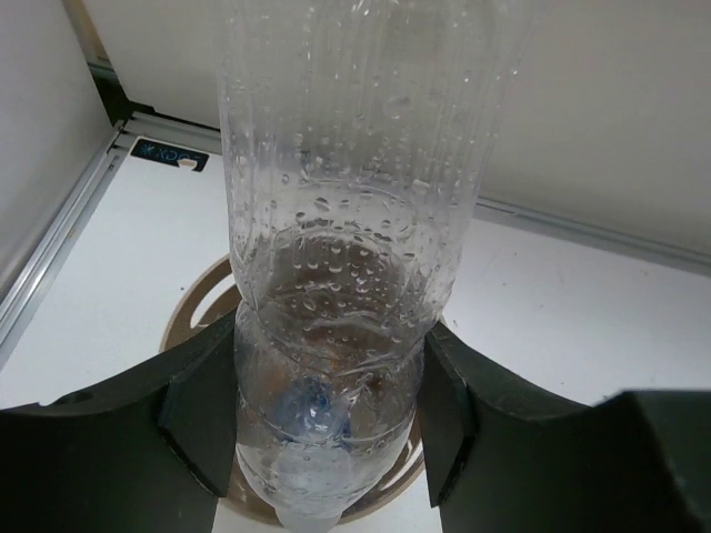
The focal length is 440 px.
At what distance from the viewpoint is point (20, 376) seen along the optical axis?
0.493m

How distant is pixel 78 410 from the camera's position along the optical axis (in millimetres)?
61

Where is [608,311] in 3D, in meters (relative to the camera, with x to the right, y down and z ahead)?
(0.358, 0.056, 0.593)

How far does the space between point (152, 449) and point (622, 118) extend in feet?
1.909

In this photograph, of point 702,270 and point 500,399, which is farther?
point 702,270

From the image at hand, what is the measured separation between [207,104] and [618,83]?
0.528m

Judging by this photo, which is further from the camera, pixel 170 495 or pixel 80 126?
pixel 80 126

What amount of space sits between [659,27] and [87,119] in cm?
71.2

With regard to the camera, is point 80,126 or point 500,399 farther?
point 80,126

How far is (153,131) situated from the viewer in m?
0.665

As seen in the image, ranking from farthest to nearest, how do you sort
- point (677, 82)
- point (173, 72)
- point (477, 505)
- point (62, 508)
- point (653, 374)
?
point (173, 72)
point (653, 374)
point (677, 82)
point (477, 505)
point (62, 508)

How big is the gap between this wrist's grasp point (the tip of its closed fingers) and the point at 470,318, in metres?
0.457

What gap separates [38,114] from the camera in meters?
0.543

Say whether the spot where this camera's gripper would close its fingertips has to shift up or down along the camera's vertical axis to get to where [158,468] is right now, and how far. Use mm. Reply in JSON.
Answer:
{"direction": "down", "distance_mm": 17}

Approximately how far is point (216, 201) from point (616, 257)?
1.917 feet

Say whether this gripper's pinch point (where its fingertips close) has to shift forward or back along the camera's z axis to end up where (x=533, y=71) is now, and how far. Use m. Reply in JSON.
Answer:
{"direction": "forward", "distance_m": 0.320}

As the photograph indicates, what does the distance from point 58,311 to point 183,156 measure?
0.274 metres

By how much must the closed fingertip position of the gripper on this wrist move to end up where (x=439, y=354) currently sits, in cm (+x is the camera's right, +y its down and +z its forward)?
(2.7, 0.3, -4.5)

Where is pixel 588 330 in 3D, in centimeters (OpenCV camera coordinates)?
(32.3, 8.0, 57.9)

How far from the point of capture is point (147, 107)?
2.231 ft

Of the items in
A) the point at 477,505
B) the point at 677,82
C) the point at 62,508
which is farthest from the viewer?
the point at 677,82

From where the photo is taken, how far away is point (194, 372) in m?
0.091

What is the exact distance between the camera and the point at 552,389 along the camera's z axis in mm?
540

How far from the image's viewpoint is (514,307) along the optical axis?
58.5 cm

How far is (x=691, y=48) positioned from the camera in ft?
1.352

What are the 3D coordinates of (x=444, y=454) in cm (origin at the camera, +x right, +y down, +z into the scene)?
(2.2, 4.2, 9.9)

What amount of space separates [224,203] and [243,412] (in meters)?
0.531
